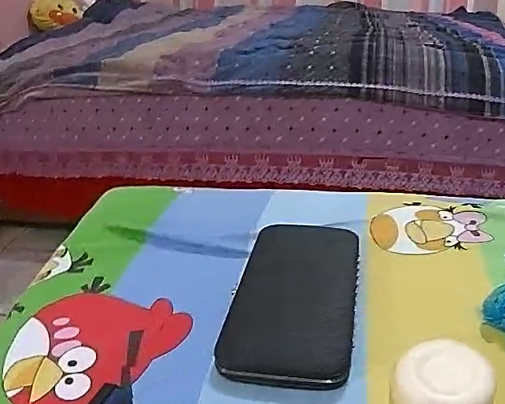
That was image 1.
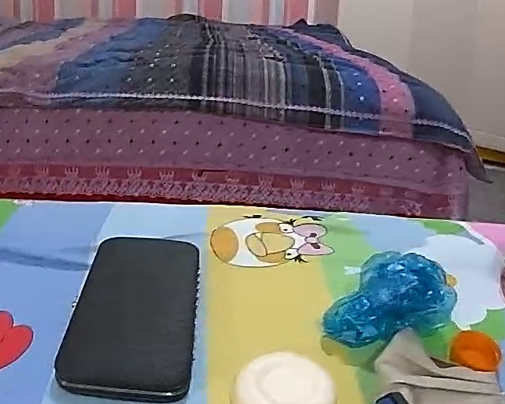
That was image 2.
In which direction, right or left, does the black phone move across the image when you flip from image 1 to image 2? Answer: left
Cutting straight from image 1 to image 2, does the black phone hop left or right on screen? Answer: left
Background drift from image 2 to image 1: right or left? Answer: right
